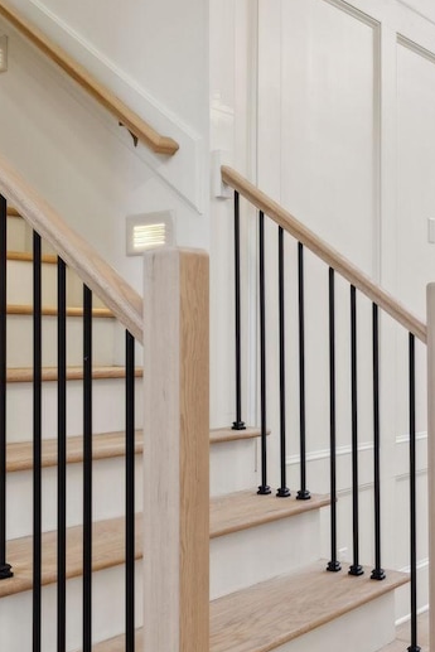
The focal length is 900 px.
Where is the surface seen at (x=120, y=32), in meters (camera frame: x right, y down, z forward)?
(-0.32, -0.95, 2.91)

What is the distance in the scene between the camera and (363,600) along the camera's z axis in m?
2.33

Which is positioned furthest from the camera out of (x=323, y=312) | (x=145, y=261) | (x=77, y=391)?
(x=323, y=312)

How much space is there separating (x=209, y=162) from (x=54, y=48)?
703mm

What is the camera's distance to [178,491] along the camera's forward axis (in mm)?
1400

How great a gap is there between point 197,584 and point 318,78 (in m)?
2.17

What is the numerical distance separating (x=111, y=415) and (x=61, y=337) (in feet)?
3.36

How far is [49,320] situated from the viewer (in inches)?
107

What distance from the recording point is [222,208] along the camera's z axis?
276cm

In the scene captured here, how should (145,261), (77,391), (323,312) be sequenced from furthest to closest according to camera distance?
(323,312)
(77,391)
(145,261)

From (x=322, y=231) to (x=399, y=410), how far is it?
0.80m

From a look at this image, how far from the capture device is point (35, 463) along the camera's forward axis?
169 cm

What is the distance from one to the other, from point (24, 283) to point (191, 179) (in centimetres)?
64

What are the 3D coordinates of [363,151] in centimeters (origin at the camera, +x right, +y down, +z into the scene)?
(54, -65, 338)

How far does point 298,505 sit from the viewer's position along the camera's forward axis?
254 cm

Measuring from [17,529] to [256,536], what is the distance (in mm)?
692

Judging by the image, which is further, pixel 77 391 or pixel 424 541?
pixel 424 541

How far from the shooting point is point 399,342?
3513 millimetres

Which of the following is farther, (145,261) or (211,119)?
(211,119)

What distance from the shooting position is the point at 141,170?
9.44ft

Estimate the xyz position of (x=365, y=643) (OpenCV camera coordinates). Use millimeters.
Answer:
(389, 840, 2399)

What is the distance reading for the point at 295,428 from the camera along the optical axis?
2.99 m

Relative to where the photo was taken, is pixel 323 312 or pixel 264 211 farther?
pixel 323 312
